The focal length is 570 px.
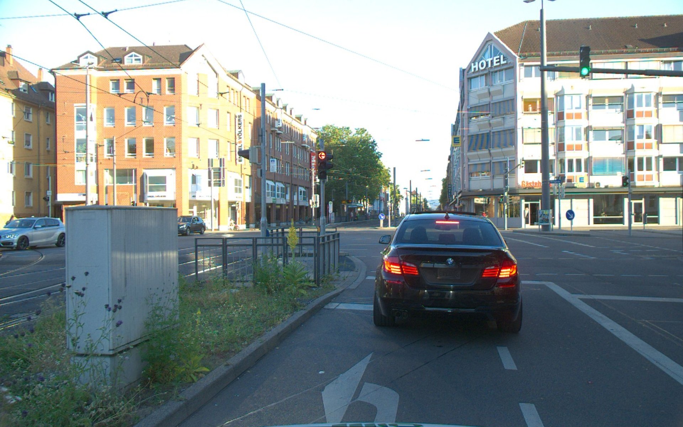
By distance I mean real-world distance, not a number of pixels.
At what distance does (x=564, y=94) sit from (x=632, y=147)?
332 inches

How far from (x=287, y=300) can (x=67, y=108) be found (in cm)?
6264

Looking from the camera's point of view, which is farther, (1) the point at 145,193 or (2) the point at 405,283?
(1) the point at 145,193

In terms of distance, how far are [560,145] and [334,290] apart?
52758mm

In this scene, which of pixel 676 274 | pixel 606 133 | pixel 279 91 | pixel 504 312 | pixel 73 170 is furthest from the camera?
pixel 73 170

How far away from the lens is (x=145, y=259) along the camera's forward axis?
15.4ft

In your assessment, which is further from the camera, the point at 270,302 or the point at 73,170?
the point at 73,170

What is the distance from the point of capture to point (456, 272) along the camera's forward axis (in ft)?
21.6

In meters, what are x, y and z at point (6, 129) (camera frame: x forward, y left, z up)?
(65.06, 38.58, 8.70)

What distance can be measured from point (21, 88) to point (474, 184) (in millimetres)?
54412

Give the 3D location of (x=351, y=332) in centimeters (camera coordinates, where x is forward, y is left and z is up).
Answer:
(738, -5, -150)

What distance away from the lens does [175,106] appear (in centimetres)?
6256

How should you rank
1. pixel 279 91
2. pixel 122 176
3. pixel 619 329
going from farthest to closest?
pixel 122 176, pixel 279 91, pixel 619 329

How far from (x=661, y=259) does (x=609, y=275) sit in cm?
609

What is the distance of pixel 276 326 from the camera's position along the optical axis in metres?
7.27

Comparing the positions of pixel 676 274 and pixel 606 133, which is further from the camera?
pixel 606 133

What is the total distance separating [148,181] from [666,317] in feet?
197

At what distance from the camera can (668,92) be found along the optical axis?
57208 mm

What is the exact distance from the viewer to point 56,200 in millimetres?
61975

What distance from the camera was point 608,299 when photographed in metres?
10.3

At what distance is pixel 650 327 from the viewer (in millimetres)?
7842

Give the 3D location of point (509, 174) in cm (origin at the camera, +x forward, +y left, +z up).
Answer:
(5918, -1675, 347)

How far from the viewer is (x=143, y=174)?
206 ft
